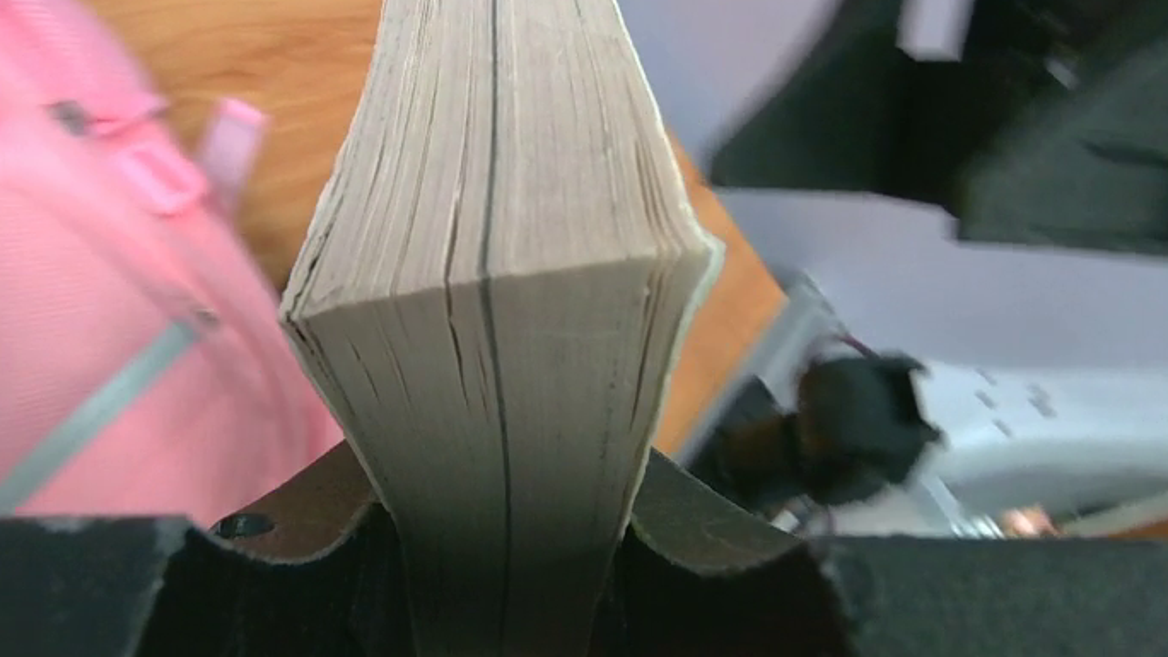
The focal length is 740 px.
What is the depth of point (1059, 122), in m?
0.155
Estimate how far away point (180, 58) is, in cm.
41.9
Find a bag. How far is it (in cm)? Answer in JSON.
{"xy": [33, 364], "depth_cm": 22.5}
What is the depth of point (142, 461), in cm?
23.0
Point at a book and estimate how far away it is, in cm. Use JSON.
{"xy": [506, 270], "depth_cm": 6.5}
